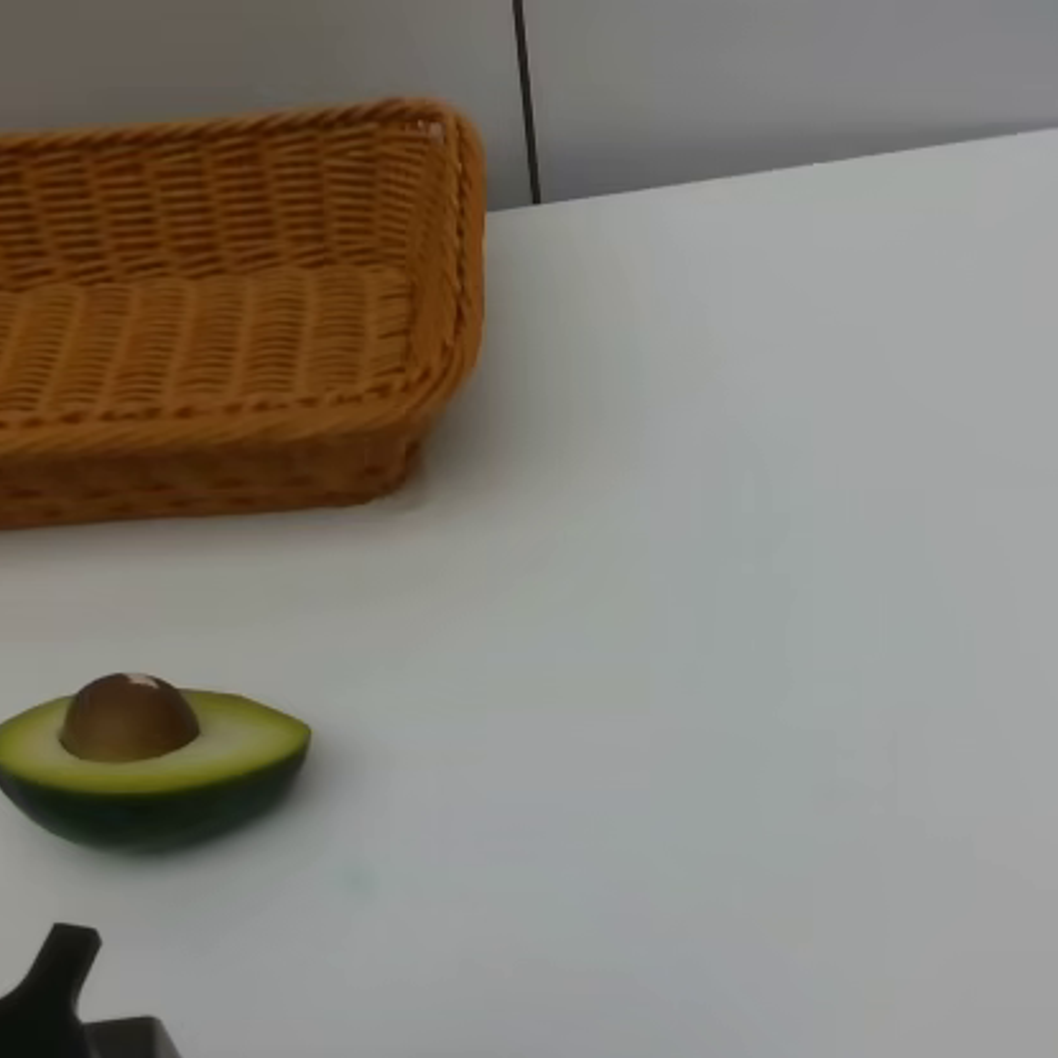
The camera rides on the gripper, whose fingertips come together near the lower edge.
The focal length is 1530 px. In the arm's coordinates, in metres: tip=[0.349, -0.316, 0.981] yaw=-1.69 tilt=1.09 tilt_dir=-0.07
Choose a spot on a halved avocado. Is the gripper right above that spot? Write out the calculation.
Halved avocado: pixel (177, 796)
Spot straight below the gripper: below the picture
Offset right in the picture ≈ -0.112 m
Offset up in the picture ≈ 0.184 m
Picture right, in the arm's axes = (cos(yaw), sin(yaw)) = (cos(-1.69), sin(-1.69)) = (-0.119, -0.993)
Picture up, in the arm's axes = (-sin(yaw), cos(yaw)) = (0.993, -0.119)
Move = offset right × picture right + offset up × picture up = -0.112 × (-0.119, -0.993) + 0.184 × (0.993, -0.119) = (0.196, 0.089) m
Target = tip + move = (0.349, -0.316) + (0.196, 0.089) = (0.545, -0.227) m
Distance to move = √(0.196² + 0.089²) = 0.215 m
Lined up (within 0.02 m)? 0.215 ≥ 0.02, so no
